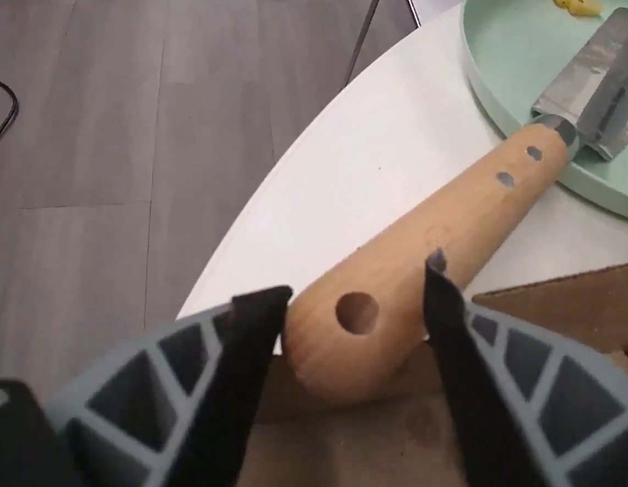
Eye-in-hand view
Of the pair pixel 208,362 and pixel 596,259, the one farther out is pixel 596,259.
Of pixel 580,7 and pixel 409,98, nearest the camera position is pixel 409,98.
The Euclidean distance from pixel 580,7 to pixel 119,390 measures 0.301 metres.
